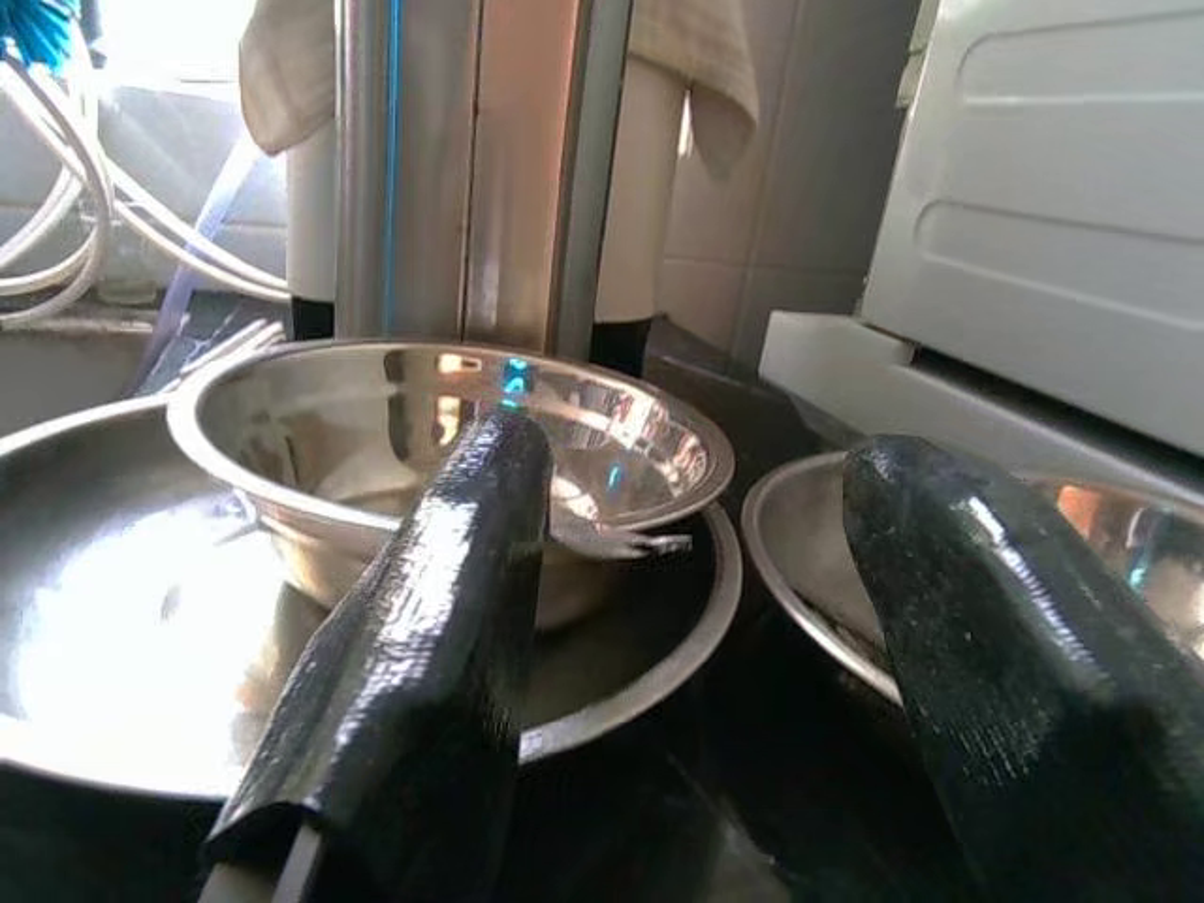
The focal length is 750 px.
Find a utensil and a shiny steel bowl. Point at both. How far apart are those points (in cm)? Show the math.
Utensil: at (1056, 704), depth ≈ 5.8 cm
Shiny steel bowl: at (1148, 537), depth ≈ 23.3 cm
Offset in the image plane ≈ 13.7 cm
Depth offset = 23.3 - 5.8 = 17.5 cm
Total distance = √(offset in the image plane² + depth offset²) = √(13.7² + 17.5²) = 22.2 cm
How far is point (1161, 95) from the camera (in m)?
0.320
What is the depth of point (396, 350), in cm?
25.8
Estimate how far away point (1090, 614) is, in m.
0.061
